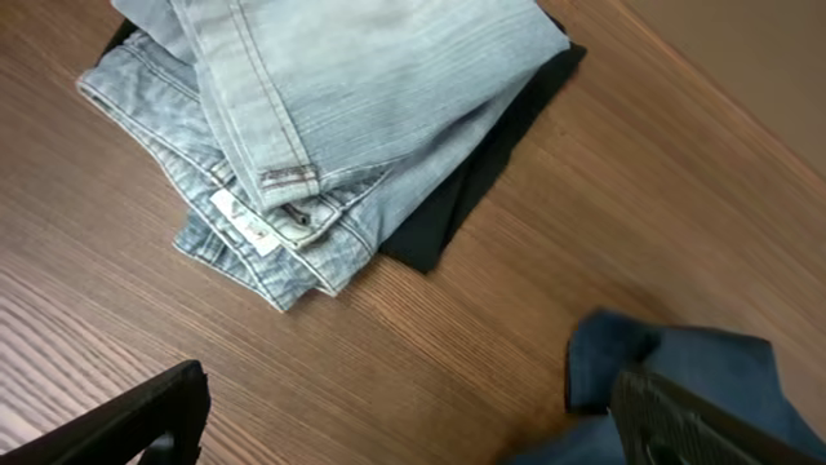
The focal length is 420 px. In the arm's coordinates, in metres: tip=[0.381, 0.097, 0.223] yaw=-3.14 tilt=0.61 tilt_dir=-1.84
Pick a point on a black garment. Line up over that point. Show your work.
Black garment: pixel (417, 243)
Where the gripper would land: (354, 315)
Offset right in the picture ≈ 0.043 m
Offset up in the picture ≈ 0.054 m
Picture right, in the arm's axes = (cos(yaw), sin(yaw)) = (cos(-3.14), sin(-3.14)) = (-1.000, -0.002)
Picture up, in the arm's axes = (-sin(yaw), cos(yaw)) = (0.002, -1.000)
Move = offset right × picture right + offset up × picture up = 0.043 × (-1.000, -0.002) + 0.054 × (0.002, -1.000) = (-0.043, -0.054) m
New position = tip + move = (0.381, 0.097) + (-0.043, -0.054) = (0.338, 0.043) m
Length of the move = √((-0.043)² + (-0.054)²) = 0.069 m
Lined up already (within 0.02 m)? 0.069 ≥ 0.02, so no
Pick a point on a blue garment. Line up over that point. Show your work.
Blue garment: pixel (718, 362)
Where the gripper would land: (354, 315)
Offset right in the picture ≈ 0.266 m
Offset up in the picture ≈ -0.031 m
Picture right, in the arm's axes = (cos(yaw), sin(yaw)) = (cos(-3.14), sin(-3.14)) = (-1.000, -0.002)
Picture up, in the arm's axes = (-sin(yaw), cos(yaw)) = (0.002, -1.000)
Move = offset right × picture right + offset up × picture up = 0.266 × (-1.000, -0.002) + (-0.031) × (0.002, -1.000) = (-0.266, 0.030) m
New position = tip + move = (0.381, 0.097) + (-0.266, 0.030) = (0.115, 0.127) m
Length of the move = √((-0.266)² + 0.030²) = 0.268 m
Lined up already (within 0.02 m)? 0.268 ≥ 0.02, so no
